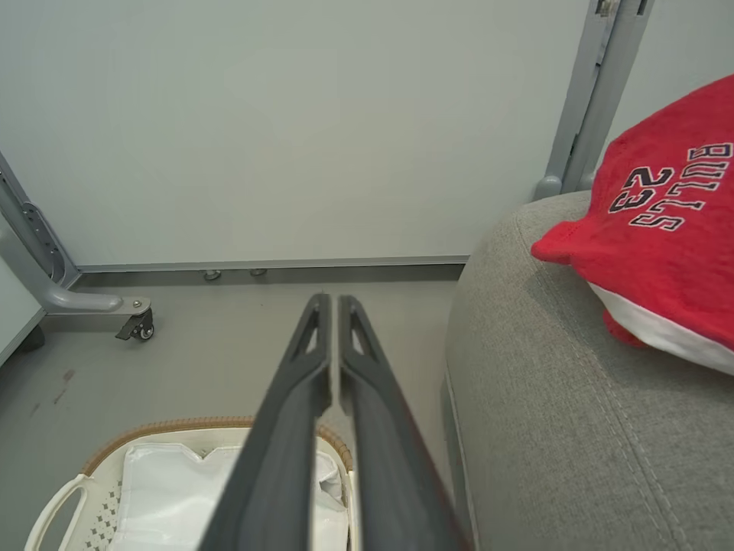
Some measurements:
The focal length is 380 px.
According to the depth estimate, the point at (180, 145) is 597 mm from the camera.
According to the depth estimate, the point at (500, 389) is 309 mm from the camera.
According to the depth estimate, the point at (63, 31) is 478 mm from the camera.
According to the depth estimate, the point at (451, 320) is 479 mm from the camera.
